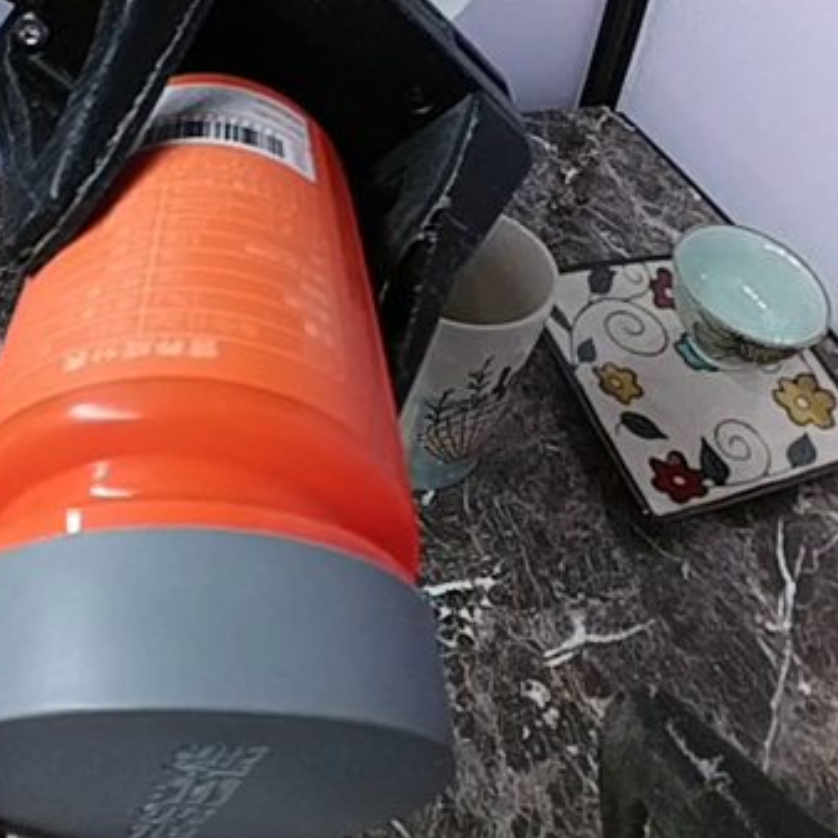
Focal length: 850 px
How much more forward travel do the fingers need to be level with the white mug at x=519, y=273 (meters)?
0.318m
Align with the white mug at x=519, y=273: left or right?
Right
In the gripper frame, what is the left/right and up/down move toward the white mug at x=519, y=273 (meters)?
0.106m to the right, 0.075m down
